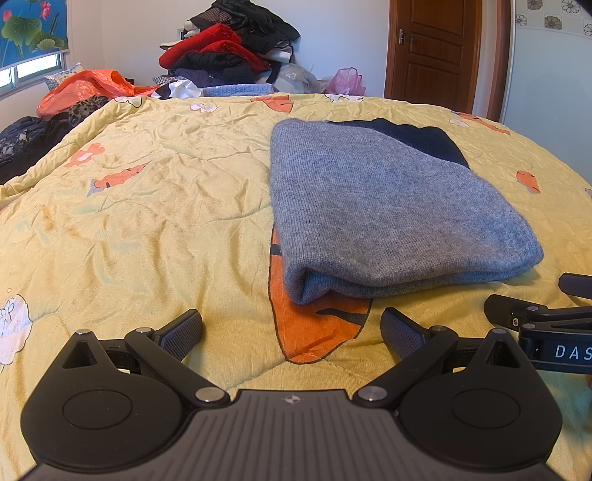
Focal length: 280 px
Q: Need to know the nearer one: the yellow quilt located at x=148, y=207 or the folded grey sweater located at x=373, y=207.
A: The folded grey sweater.
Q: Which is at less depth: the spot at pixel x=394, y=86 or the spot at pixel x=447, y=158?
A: The spot at pixel x=447, y=158.
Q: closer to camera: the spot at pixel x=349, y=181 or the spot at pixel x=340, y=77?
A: The spot at pixel x=349, y=181.
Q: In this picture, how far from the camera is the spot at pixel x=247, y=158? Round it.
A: About 31 centimetres.
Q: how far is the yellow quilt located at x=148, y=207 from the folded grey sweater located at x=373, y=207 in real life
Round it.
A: About 19 centimetres.
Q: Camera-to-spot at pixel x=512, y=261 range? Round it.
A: About 15 centimetres.
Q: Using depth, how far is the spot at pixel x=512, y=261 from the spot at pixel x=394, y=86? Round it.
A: About 233 centimetres.
